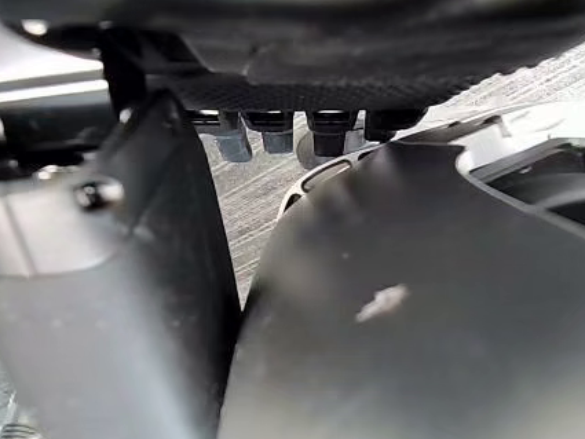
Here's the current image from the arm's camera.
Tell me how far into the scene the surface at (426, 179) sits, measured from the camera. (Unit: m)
Looks like 0.101 meters.

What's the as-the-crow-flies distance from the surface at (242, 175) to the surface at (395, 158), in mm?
576 millimeters or so.

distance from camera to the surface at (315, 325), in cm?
7.2 centimeters.

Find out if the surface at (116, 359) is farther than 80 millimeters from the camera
No

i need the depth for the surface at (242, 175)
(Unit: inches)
Approximately 27.0 inches.

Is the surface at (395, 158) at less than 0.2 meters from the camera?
Yes

